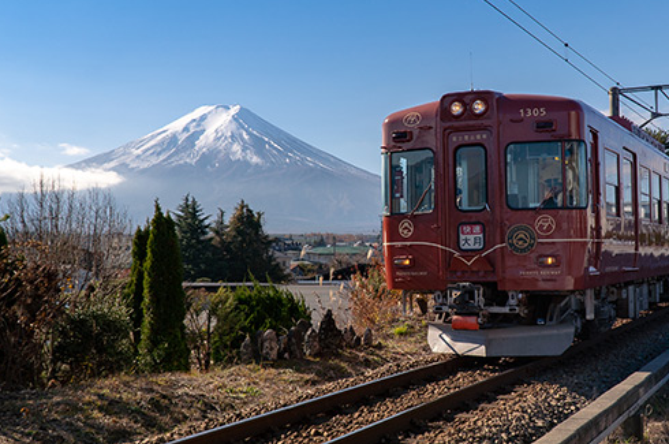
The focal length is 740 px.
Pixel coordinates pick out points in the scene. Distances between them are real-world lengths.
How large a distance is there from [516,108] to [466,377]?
11.0 ft

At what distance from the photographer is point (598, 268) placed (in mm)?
9570

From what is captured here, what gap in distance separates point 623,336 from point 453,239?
14.6 ft

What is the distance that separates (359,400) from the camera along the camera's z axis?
7413 mm

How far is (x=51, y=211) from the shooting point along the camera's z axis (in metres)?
23.4

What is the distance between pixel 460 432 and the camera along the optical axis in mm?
6237

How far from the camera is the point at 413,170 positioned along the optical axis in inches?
385

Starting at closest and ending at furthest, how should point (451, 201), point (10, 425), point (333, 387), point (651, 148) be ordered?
point (10, 425)
point (333, 387)
point (451, 201)
point (651, 148)

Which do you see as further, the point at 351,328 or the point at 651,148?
the point at 651,148

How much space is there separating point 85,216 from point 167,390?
1977 cm

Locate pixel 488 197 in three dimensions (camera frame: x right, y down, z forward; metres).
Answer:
(1.92, -0.31, 9.28)

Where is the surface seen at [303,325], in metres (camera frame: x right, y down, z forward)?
(-0.40, 1.35, 9.79)

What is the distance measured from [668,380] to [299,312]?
5.21m

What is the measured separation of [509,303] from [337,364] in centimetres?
229

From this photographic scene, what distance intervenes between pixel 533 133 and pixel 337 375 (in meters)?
3.80

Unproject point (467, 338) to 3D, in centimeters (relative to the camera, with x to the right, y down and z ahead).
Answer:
(163, 142, 912)

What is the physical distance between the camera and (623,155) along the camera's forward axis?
10801mm

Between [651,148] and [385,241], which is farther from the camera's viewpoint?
[651,148]

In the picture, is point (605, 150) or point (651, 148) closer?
point (605, 150)

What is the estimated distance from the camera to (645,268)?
12.1m

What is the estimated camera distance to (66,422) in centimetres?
639

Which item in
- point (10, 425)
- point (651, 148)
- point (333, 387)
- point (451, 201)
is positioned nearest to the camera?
point (10, 425)

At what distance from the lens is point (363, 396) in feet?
24.7
